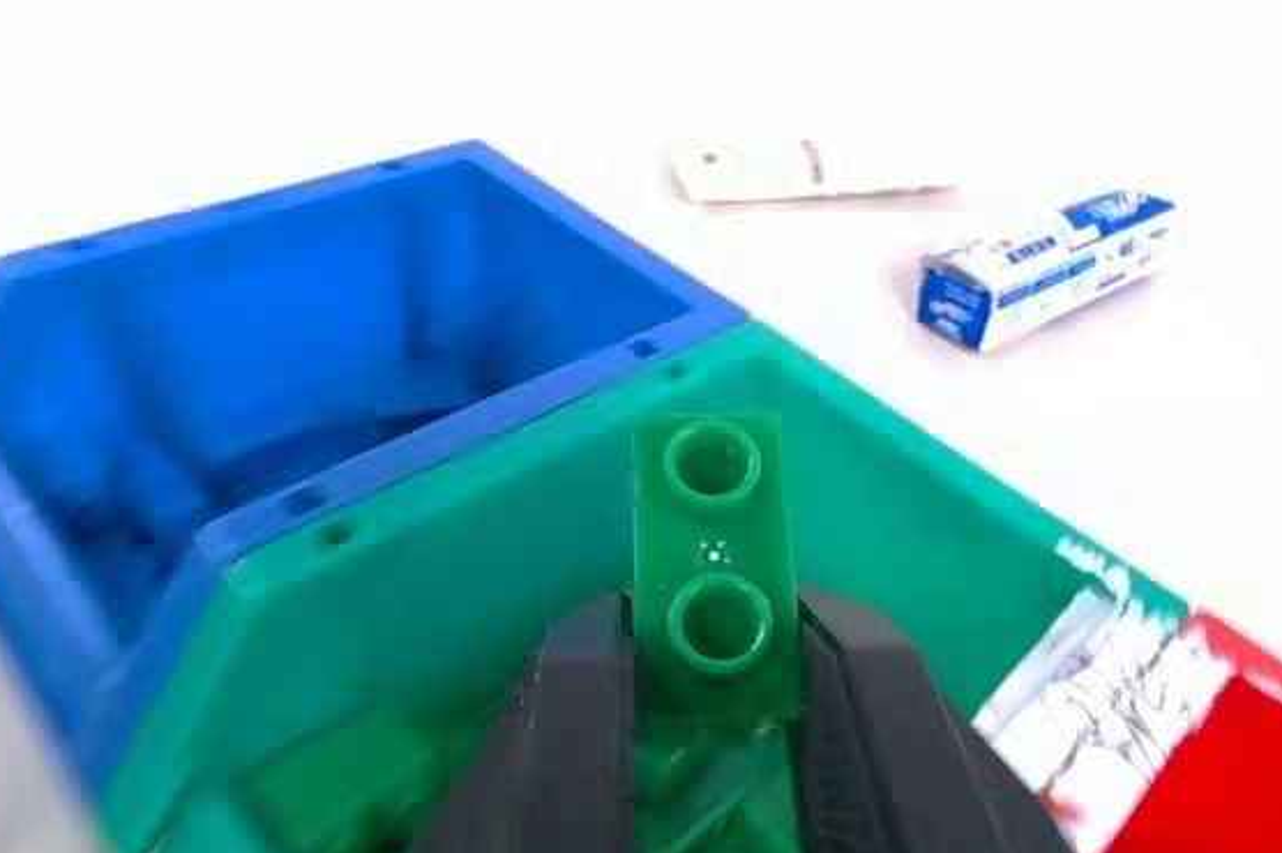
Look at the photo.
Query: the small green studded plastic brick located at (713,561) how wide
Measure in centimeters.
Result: about 1.6 centimeters
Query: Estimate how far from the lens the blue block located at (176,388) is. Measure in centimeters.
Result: about 24.8 centimeters
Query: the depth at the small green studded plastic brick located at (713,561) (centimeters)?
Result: about 9.2 centimeters
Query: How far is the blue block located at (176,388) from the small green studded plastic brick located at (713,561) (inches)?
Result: about 8.4 inches
